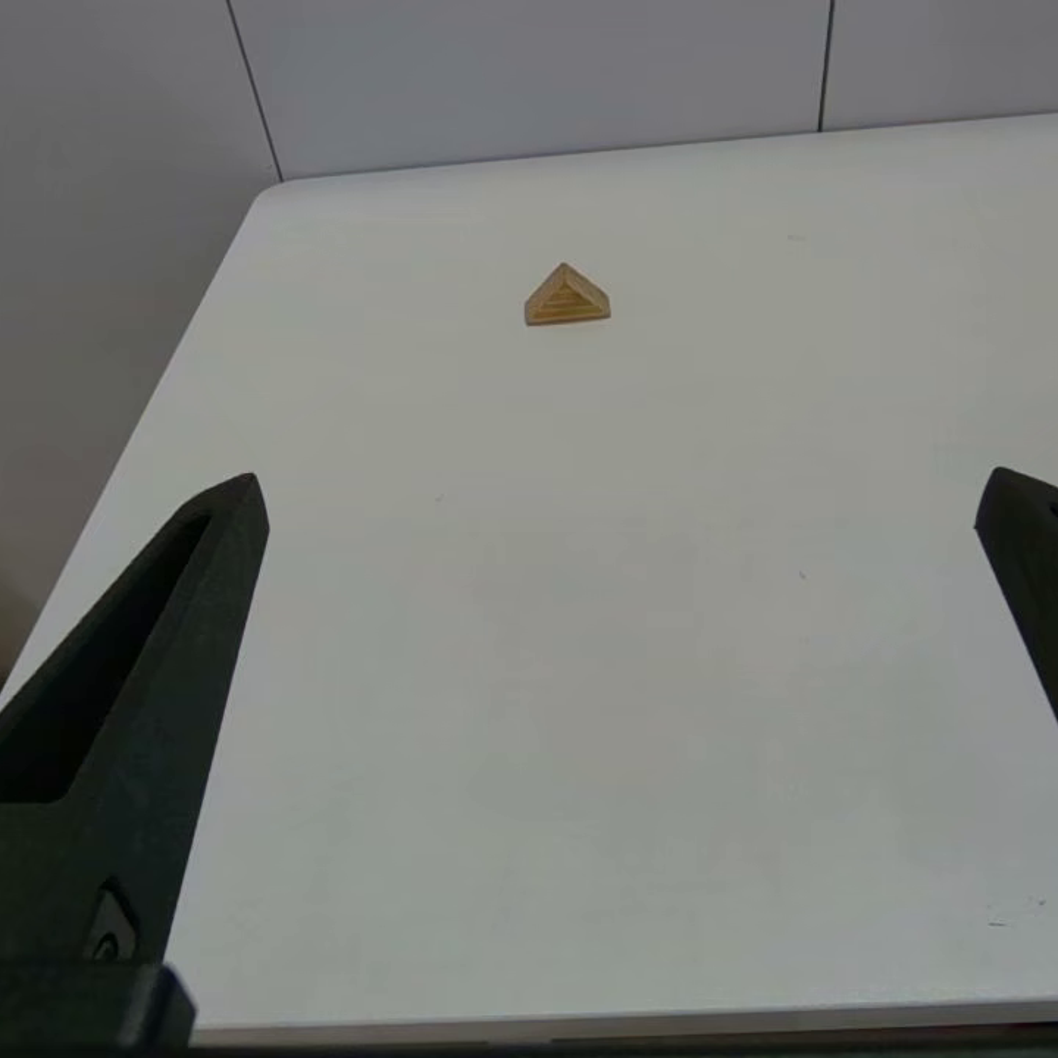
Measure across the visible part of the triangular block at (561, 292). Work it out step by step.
Physical size: about 4.0 cm
Edges: (529, 295), (601, 290)
Size in the image = sqrt((601 - 529)^2 + (295 - 290)^2) = 72 px
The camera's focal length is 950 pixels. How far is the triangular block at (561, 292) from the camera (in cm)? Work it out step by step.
Depth = focal length * physical size / size in the image = 950 * 4.0 / 72 = 52.8 cm
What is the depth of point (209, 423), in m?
0.492
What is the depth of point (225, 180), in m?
0.707
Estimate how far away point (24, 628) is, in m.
1.185
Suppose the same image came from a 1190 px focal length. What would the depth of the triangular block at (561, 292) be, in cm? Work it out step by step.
Depth = focal length * physical size / size in the image = 1190 * 4.0 / 72 = 66.1 cm
